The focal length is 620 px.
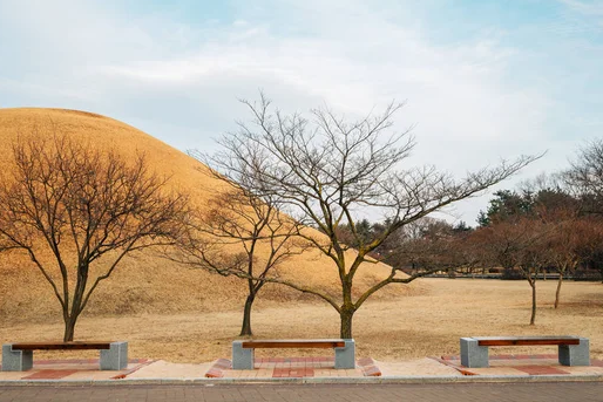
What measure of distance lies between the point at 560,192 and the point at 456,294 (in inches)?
1183

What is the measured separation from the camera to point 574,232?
3522 cm

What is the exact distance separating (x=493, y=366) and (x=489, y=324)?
12.4 m

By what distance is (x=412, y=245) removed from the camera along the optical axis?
1819 cm

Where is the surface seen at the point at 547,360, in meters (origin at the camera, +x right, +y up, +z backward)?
(5.07, -3.30, -12.87)

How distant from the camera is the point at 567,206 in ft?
169

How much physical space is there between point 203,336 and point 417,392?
496 inches

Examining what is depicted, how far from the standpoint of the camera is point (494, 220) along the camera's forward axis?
234 ft

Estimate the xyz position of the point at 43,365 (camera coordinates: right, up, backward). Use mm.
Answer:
(-5366, -3423, -12768)

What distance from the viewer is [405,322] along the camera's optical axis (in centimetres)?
2505

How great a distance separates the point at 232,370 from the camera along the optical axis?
38.3ft

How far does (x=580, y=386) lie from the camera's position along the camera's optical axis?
10.0m

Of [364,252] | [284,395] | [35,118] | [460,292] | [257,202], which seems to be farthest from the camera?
[35,118]

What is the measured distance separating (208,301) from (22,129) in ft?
96.9

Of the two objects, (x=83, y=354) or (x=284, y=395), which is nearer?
(x=284, y=395)

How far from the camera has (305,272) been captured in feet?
140

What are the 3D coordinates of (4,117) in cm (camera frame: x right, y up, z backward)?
(-2778, 778, -5734)

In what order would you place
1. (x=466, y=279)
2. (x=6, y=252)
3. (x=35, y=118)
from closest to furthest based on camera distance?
(x=6, y=252)
(x=35, y=118)
(x=466, y=279)

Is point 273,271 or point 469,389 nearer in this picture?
point 469,389

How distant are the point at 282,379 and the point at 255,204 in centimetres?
938

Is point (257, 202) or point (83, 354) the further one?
point (257, 202)

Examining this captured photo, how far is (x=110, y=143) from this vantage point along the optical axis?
54144 mm

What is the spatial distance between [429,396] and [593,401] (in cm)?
222
